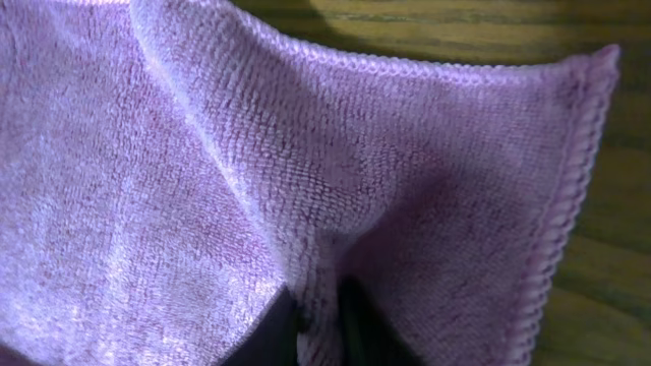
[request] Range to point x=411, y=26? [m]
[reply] Point x=411, y=26 is at a depth of 0.099 m.
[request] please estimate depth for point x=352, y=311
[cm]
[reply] The z-distance from the camera to point x=352, y=311 is 7.1 cm.
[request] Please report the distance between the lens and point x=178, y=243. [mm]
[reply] From where the picture was taken, point x=178, y=243 is about 117 mm away.
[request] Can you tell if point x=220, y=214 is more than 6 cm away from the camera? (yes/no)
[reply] Yes.
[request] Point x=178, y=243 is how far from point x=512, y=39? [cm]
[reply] Point x=178, y=243 lies at a distance from point x=512, y=39 of about 12.3 cm.
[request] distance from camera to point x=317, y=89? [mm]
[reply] From where the picture was taken, point x=317, y=89 is about 104 mm away.
